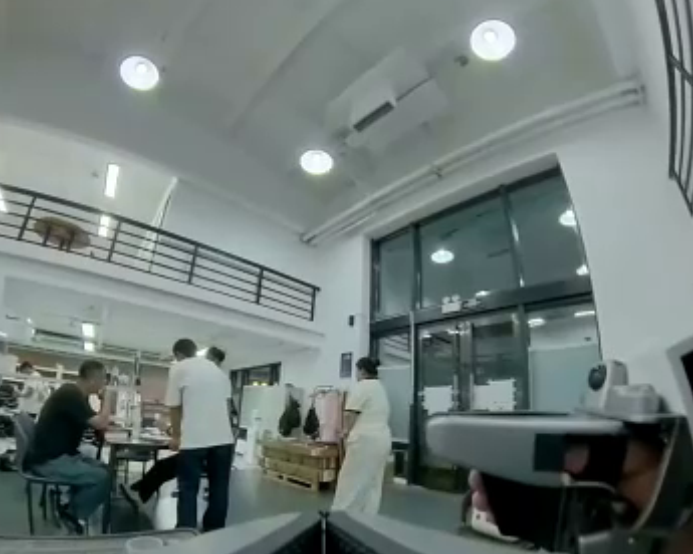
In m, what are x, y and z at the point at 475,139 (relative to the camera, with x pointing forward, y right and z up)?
(4.628, 1.951, 2.175)

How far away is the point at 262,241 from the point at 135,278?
258.9 centimetres

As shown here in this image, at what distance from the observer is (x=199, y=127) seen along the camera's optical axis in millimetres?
5099

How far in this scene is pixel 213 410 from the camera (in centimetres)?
174.7

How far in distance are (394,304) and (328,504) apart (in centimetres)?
351.6

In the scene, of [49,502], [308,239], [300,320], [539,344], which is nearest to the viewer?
[49,502]

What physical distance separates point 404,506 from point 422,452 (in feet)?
3.951

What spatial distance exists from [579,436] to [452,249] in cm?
512.1

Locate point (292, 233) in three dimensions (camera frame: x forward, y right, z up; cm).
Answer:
(644.4, -111.4, 92.4)

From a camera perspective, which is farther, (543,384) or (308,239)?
(308,239)

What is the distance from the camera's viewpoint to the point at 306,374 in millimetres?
5727

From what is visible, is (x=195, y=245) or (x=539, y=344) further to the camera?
(x=195, y=245)

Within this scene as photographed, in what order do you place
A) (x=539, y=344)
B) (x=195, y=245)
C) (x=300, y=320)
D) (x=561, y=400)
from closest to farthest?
(x=561, y=400), (x=539, y=344), (x=195, y=245), (x=300, y=320)

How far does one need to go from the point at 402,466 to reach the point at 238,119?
6.410 metres

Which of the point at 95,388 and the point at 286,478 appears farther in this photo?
the point at 286,478

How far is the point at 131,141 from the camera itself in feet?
13.992

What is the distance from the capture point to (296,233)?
255.80 inches

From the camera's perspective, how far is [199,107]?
4839mm

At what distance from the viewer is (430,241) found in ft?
17.465

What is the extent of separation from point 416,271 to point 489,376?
2.150 metres

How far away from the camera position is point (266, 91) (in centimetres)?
475.6

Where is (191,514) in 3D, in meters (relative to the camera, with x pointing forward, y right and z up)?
(1.375, -0.996, -1.476)

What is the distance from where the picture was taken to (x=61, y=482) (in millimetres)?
1103
